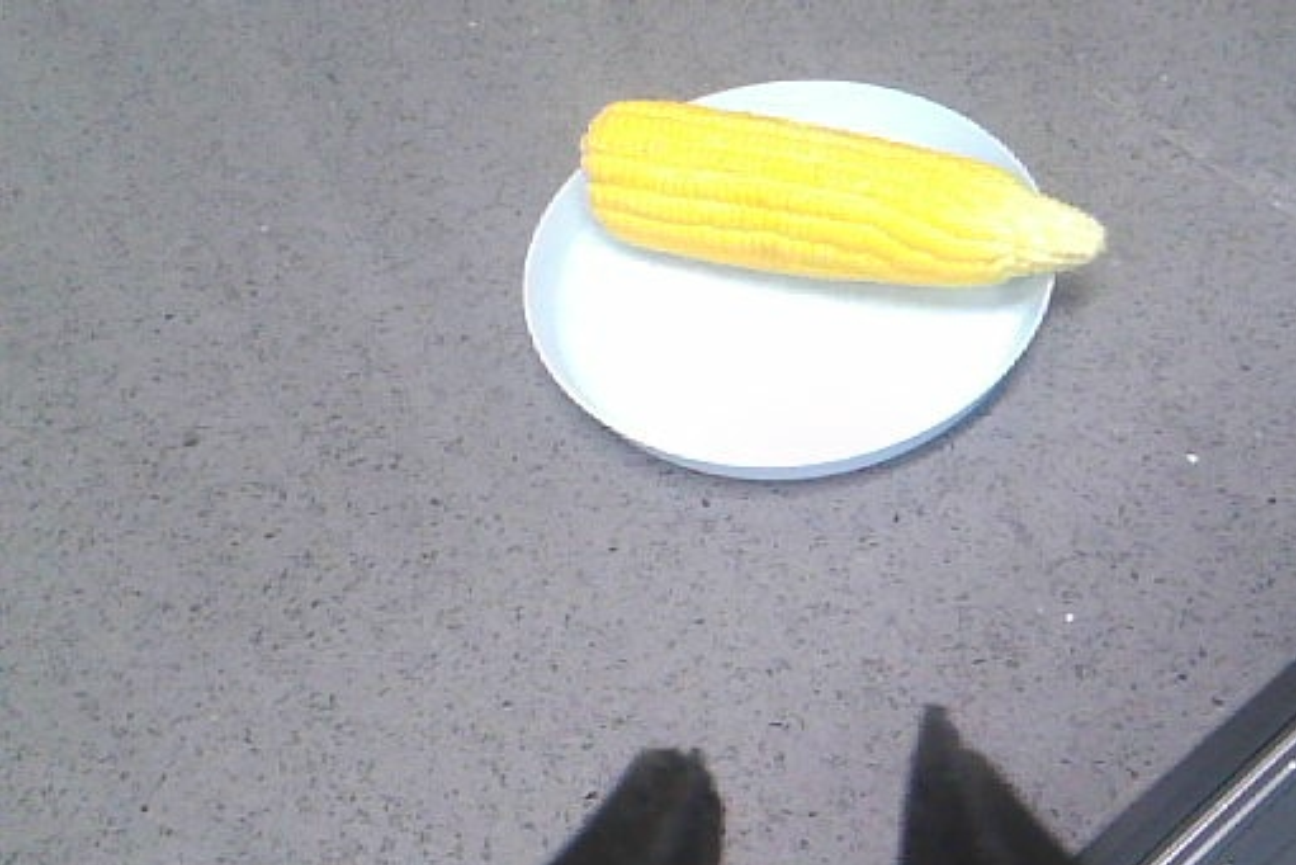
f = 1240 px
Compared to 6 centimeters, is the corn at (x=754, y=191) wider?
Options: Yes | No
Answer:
No
